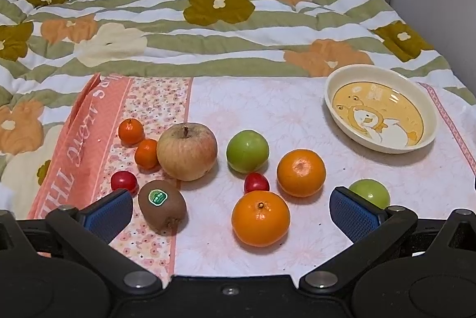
The distance between the lens and the reddish apple near column 123, row 179 is 351mm.
The distance separating the green apple near column 248, row 151 and the reddish apple near column 123, row 179 is roughly 156mm.
Edge to edge, the green apple near column 248, row 151 spans 54mm.
The picture puts the green apple near column 248, row 151 at a depth of 367mm.
